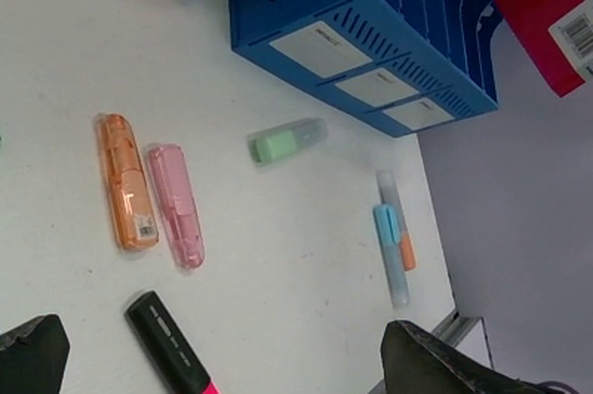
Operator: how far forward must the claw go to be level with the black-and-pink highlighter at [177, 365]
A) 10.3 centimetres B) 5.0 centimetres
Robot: A)
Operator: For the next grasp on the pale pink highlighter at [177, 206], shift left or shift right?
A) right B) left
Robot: B)
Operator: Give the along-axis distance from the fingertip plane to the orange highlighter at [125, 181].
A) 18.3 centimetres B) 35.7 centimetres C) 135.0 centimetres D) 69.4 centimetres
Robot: A)
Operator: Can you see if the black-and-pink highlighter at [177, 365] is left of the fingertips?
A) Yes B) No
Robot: A)
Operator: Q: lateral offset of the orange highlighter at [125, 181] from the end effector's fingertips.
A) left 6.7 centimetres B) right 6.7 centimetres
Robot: A)
